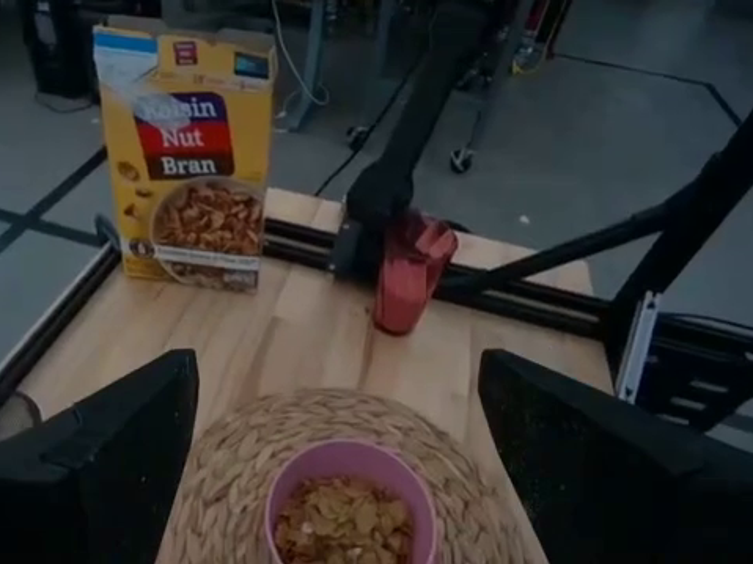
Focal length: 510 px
Q1. Tell me the gap between the fingertips and the pink bowl at (334,457). [mm] Answer in JSON.
A1. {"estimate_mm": 423}

